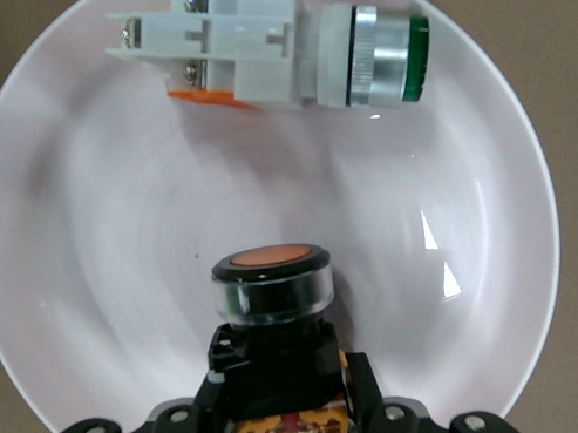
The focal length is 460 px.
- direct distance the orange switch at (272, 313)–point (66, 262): 9 centimetres
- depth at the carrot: Not visible
